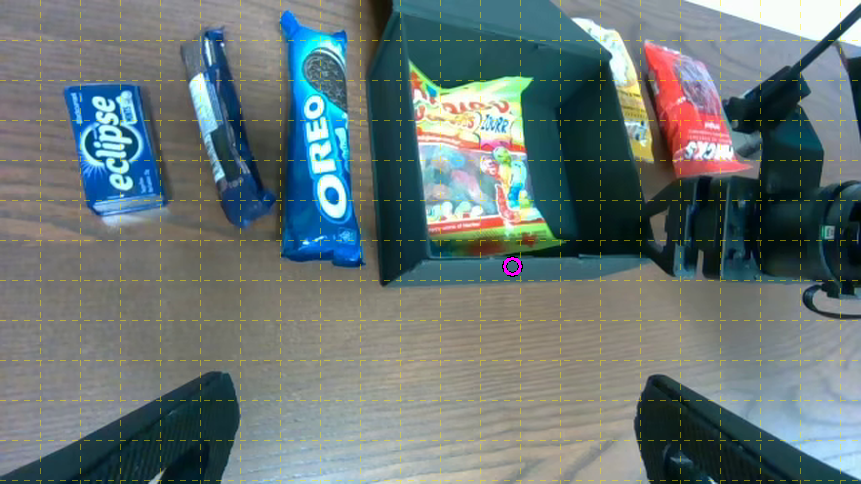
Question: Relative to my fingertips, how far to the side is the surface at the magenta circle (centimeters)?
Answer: right 5.4 cm

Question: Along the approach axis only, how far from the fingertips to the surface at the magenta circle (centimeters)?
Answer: 18.7 cm

